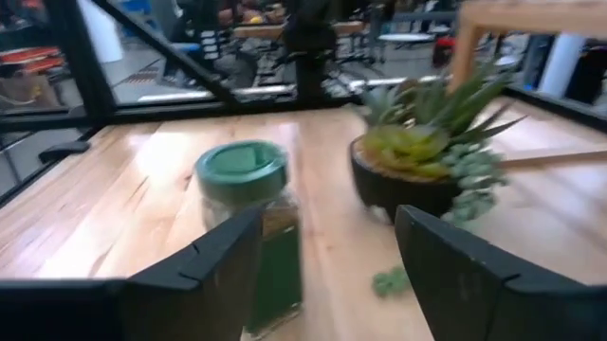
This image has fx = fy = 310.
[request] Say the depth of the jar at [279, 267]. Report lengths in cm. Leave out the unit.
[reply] 16
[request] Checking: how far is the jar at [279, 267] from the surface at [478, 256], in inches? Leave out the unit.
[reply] 4
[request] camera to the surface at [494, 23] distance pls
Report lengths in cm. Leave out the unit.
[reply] 24
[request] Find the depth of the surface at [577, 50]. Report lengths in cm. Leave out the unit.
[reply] 168
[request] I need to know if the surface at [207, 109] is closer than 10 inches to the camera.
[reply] no
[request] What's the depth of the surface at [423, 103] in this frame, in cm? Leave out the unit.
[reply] 25
